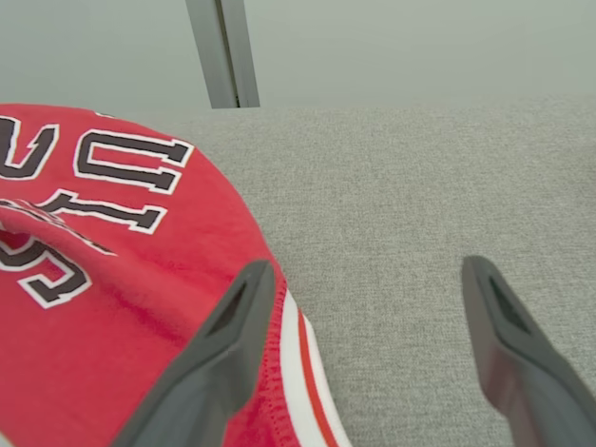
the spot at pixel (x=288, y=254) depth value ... 243 mm
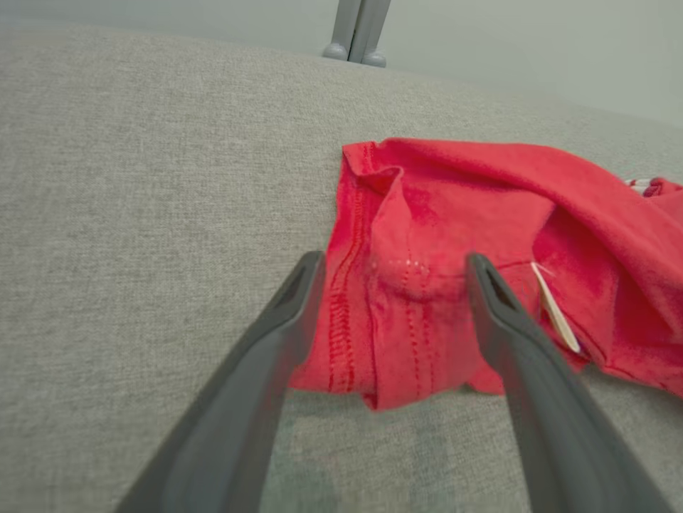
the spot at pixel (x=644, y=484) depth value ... 46 mm
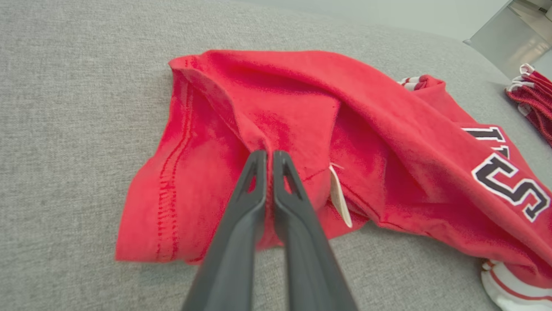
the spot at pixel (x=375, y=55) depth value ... 329 mm
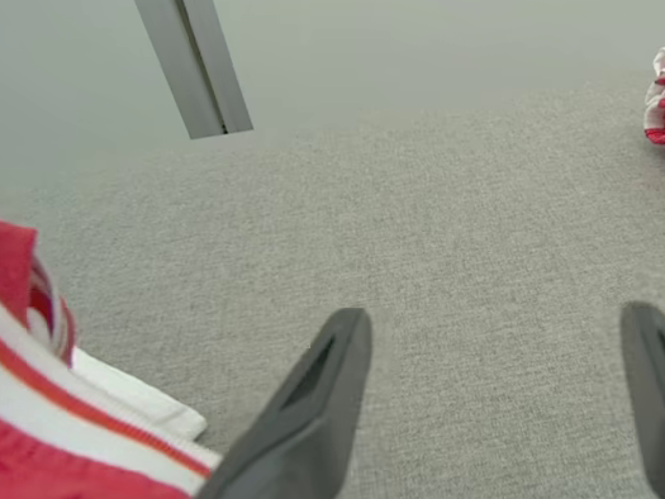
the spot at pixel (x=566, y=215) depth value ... 296 mm
